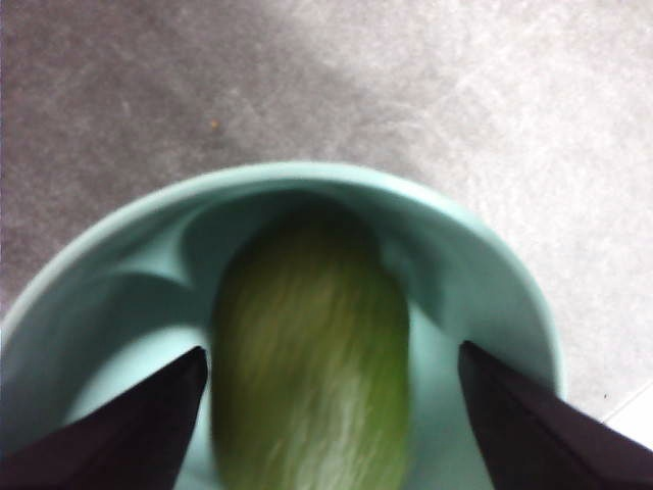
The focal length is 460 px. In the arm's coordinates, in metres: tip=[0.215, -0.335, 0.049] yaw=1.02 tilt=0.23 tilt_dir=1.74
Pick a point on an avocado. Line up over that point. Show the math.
Avocado: pixel (311, 357)
Going straight down, the gripper lands at: (337, 356)
Offset right in the image: about -0.010 m
Offset up in the image: about 0.011 m
Image right, in the arm's axes = (cos(yaw), sin(yaw)) = (cos(1.02), sin(1.02)) = (0.523, 0.852)
Image up, in the arm's axes = (-sin(yaw), cos(yaw)) = (-0.852, 0.523)
Move = offset right * image right + offset up * image up = -0.010 * (0.523, 0.852) + 0.011 * (-0.852, 0.523) = (-0.015, -0.003) m
Goal = tip + move = (0.215, -0.335) + (-0.015, -0.003) = (0.200, -0.338) m
Distance to move = sqrt((-0.015)^2 + (-0.003)^2) = 0.015 m
Lined up to begin with (within 0.02 m)? 0.015 < 0.02, so yes
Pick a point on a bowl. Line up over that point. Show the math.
Bowl: pixel (459, 246)
Going straight down, the gripper lands at: (337, 356)
Offset right in the image: about 0.034 m
Offset up in the image: about 0.028 m
Image right, in the arm's axes = (cos(yaw), sin(yaw)) = (cos(1.02), sin(1.02)) = (0.523, 0.852)
Image up, in the arm's axes = (-sin(yaw), cos(yaw)) = (-0.852, 0.523)
Move = offset right * image right + offset up * image up = 0.034 * (0.523, 0.852) + 0.028 * (-0.852, 0.523) = (-0.006, 0.044) m
Goal = tip + move = (0.215, -0.335) + (-0.006, 0.044) = (0.209, -0.291) m
Distance to move = sqrt((-0.006)^2 + 0.044^2) = 0.044 m
Lined up to begin with (within 0.02 m)? 0.044 >= 0.02, so no
